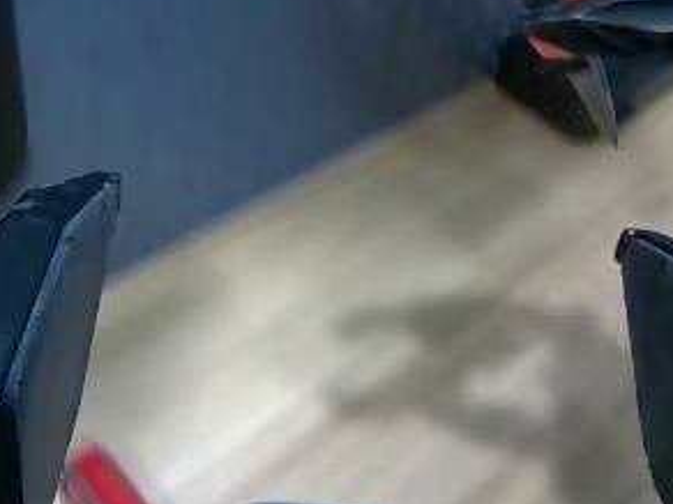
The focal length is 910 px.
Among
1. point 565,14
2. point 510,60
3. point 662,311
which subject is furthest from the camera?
point 510,60

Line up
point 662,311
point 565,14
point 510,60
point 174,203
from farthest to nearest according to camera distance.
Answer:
1. point 510,60
2. point 174,203
3. point 565,14
4. point 662,311

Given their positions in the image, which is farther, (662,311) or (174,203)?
(174,203)

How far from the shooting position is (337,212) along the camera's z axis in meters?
0.49

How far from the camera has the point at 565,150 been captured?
547 mm

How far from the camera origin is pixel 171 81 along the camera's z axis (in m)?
0.35

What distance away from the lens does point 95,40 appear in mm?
316

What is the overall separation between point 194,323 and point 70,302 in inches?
13.16

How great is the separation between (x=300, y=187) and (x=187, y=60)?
0.503ft

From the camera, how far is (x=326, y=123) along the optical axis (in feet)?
1.48

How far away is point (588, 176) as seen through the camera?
532 mm

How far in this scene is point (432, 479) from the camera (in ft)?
1.26

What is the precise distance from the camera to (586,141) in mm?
553

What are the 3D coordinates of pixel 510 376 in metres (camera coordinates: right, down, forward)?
(0.080, 0.057, 0.426)

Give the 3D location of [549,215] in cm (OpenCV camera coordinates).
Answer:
(11.7, -2.0, 50.5)

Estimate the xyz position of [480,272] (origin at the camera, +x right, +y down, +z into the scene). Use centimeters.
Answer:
(7.3, 1.1, 47.0)

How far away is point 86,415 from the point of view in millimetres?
393

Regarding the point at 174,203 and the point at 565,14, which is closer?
the point at 565,14

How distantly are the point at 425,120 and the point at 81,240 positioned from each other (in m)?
0.46

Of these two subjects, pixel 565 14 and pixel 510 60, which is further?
pixel 510 60

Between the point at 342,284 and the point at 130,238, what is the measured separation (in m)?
0.11

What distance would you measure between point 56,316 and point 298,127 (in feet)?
1.13

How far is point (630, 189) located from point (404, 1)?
18.5cm
